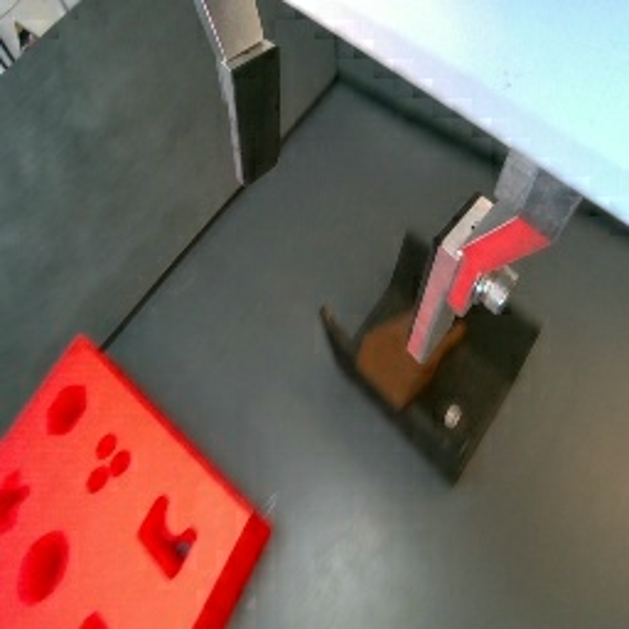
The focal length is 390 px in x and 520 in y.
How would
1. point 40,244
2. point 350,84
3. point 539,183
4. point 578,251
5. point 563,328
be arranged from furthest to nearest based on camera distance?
point 350,84
point 40,244
point 578,251
point 563,328
point 539,183

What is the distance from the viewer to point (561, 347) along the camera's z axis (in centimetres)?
30.3

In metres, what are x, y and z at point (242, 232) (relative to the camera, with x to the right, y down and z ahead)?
(-0.074, -0.072, 0.436)

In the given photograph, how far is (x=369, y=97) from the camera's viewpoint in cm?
46.9

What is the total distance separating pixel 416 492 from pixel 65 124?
0.42 metres

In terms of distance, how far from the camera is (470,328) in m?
0.31

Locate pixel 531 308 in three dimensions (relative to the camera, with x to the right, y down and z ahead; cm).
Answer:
(18.9, -0.6, 32.1)

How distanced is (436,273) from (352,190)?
326 mm

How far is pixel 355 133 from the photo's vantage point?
45.1 cm

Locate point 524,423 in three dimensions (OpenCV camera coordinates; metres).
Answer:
(0.165, 0.061, 0.289)

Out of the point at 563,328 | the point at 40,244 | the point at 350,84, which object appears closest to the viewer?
the point at 563,328

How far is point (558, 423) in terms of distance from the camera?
283mm

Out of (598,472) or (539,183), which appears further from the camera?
(598,472)

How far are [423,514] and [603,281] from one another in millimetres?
209

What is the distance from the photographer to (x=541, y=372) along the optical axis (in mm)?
300

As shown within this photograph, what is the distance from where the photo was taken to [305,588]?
0.931 feet

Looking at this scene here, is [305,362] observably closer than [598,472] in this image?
No

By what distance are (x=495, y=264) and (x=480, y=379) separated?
231 mm

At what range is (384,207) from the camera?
0.40m

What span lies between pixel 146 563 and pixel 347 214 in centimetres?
29.8

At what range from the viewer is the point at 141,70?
0.41 m

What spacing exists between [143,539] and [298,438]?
131 mm

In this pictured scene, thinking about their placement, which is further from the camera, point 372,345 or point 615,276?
point 615,276
